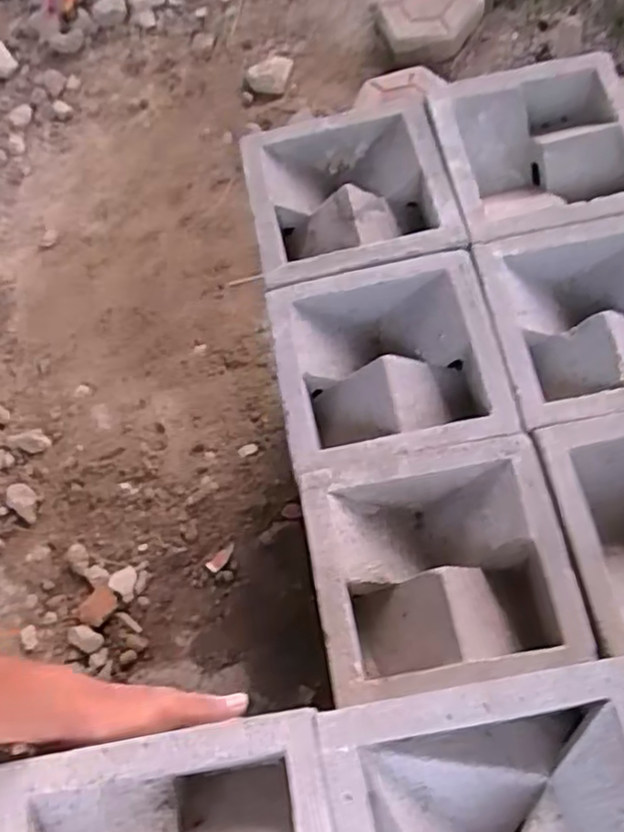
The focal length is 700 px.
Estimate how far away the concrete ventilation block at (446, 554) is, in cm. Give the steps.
Opposite edges: (316, 599), (568, 552)
Real size ≈ 21.6 cm
Size in pixels = √((568 - 316)² + (599 - 552)²) = 256 px
Depth = focal length × real size / size in pixels = 700 × 21.6 / 256 = 59.1 cm
